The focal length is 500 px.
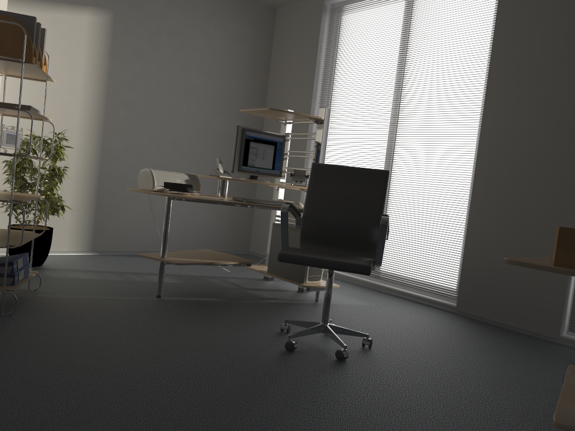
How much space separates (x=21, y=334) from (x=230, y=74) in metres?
3.95

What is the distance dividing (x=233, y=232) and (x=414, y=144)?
7.89 feet

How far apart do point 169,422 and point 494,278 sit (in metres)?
2.94

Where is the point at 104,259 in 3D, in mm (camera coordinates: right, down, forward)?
(-1716, 413, 4661)

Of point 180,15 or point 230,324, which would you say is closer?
point 230,324

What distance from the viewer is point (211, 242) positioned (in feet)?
19.0

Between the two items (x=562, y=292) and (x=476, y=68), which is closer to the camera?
(x=562, y=292)

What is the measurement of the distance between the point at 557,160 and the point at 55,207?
3787 mm

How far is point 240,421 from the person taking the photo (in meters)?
1.83

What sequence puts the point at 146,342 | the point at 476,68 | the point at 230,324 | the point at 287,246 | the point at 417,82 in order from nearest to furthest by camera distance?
1. the point at 146,342
2. the point at 287,246
3. the point at 230,324
4. the point at 476,68
5. the point at 417,82

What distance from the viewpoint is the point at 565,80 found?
356 cm

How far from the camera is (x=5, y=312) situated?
2764 mm

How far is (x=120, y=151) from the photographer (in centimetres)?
493

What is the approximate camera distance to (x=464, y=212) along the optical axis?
428cm

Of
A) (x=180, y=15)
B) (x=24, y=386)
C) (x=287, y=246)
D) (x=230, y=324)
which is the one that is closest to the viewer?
(x=24, y=386)

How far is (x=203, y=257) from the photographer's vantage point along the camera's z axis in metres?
3.68

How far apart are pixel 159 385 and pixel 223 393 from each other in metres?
0.27

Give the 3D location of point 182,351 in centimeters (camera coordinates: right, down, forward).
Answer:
(-52, 68, 249)

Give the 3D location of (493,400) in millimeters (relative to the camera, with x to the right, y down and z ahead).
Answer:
(954, 861, 2309)

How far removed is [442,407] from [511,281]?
193 cm

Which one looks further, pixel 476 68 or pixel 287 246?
pixel 476 68

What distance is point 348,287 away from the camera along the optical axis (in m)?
4.68

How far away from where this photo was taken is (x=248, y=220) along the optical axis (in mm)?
6098
